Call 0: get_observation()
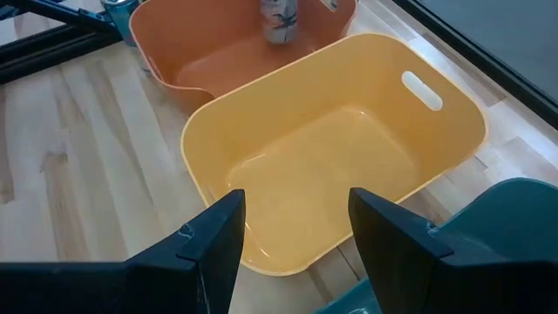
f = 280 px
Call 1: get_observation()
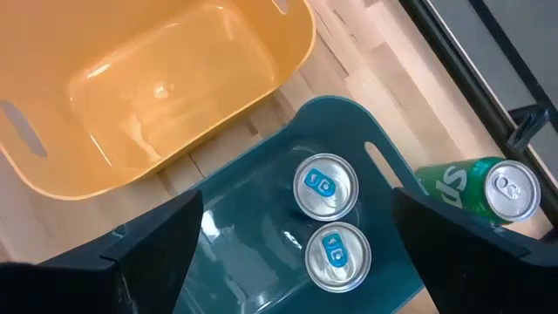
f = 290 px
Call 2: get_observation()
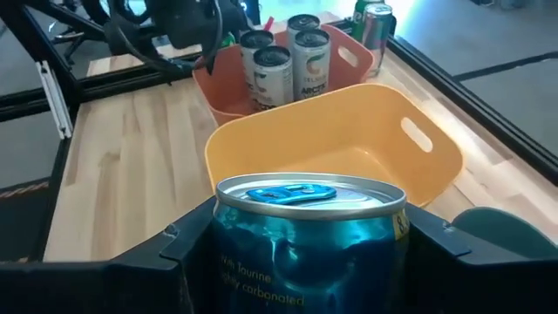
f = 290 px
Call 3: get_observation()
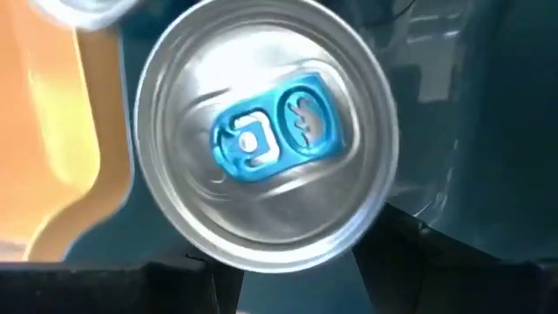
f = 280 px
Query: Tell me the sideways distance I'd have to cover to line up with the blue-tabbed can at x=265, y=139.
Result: Left 0.013 m
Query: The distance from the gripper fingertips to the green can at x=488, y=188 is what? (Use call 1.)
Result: 0.226 m
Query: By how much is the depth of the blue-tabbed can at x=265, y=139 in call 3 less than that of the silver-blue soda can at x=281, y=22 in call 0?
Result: 0.352 m
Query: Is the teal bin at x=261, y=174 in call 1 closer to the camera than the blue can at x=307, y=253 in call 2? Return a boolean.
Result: False
